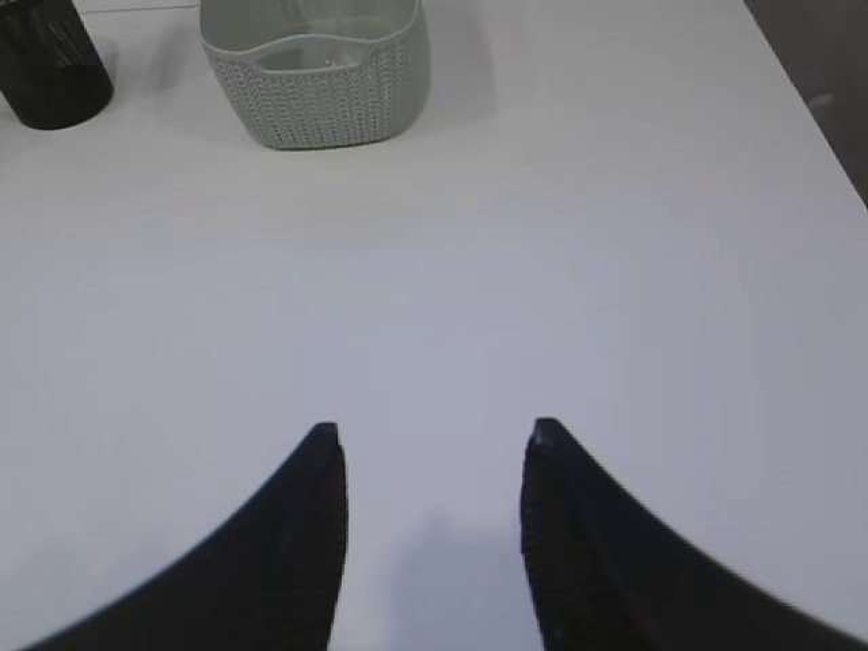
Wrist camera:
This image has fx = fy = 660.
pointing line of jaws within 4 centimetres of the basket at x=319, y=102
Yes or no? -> no
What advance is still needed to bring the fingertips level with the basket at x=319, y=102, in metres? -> 0.38 metres
